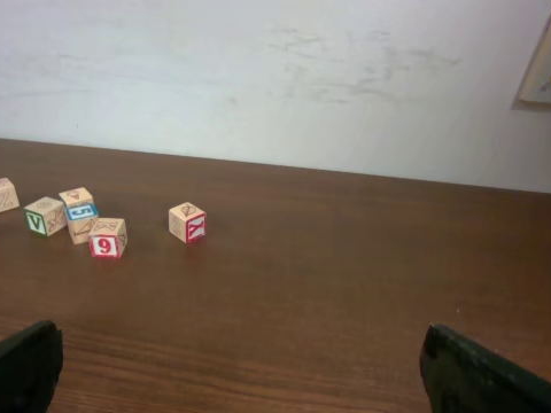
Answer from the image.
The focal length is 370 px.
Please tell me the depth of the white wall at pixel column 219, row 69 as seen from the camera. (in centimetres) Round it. About 56 centimetres.
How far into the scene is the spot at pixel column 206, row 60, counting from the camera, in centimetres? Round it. About 56 centimetres.
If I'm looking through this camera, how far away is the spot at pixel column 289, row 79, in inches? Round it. About 22 inches.
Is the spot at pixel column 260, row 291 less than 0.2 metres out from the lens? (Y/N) N.
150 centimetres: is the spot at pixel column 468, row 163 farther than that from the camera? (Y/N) N.
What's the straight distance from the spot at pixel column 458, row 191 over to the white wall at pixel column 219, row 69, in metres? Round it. About 0.42 metres.
